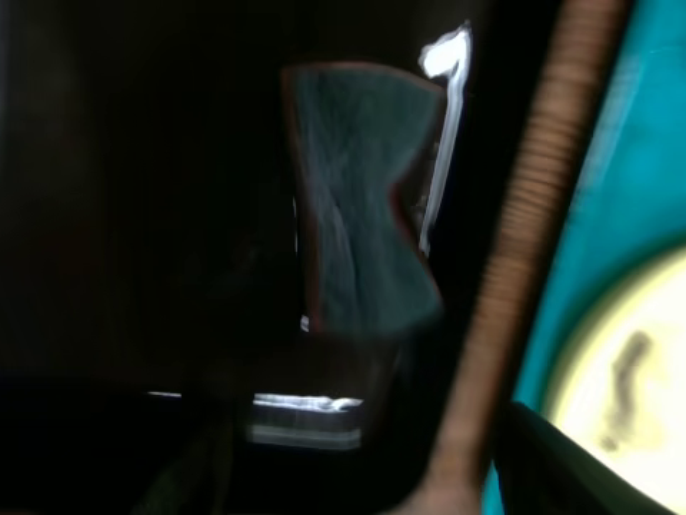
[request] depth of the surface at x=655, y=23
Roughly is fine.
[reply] 168 mm.
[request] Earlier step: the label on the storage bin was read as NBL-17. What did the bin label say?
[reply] The bin label said NBL-17.
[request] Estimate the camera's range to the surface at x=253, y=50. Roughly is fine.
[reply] 155 mm.
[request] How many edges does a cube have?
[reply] A cube has twelve edges.
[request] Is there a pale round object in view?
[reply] Yes, on the right.
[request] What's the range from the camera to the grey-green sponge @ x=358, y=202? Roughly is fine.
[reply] 173 mm.
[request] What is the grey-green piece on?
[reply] The grey-green piece is on a shiny black surface.
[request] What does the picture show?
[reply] A blurry close-up shows a grey-green piece with a pinched-in side on a shiny black surface, beside a ribbed brown strip, a teal area and a pale round object.
